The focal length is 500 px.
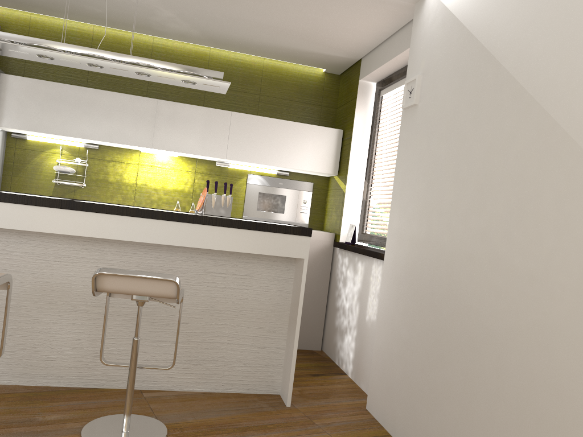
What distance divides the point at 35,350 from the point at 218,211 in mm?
2068

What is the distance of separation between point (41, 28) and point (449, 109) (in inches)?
144

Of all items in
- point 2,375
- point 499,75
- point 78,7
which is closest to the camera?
point 499,75

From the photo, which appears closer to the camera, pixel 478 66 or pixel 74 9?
pixel 478 66

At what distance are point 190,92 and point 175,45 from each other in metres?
0.45

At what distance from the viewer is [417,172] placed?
300cm

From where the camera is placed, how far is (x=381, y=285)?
3.30 m

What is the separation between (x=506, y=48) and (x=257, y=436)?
230cm

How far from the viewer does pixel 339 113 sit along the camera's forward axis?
5000mm

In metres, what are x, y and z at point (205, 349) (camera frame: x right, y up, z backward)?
(-0.56, -0.85, -3.25)

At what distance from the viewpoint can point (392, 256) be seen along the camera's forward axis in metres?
3.19

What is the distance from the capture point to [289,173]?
4.99m

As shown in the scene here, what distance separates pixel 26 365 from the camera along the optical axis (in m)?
3.01

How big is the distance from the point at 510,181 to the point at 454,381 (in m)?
0.97

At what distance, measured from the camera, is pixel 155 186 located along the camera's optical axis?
471 cm

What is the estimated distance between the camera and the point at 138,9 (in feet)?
13.1

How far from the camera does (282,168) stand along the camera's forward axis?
4765mm

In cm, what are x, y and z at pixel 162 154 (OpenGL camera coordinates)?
(-120, 60, -470)

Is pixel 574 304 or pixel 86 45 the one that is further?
pixel 86 45

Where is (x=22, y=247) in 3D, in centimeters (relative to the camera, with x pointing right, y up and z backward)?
(-159, -17, -299)

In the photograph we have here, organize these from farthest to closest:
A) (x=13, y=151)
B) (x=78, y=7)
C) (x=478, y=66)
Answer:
(x=13, y=151) → (x=78, y=7) → (x=478, y=66)

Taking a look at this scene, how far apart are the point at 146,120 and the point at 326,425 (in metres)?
2.88

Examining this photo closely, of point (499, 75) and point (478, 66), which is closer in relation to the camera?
point (499, 75)
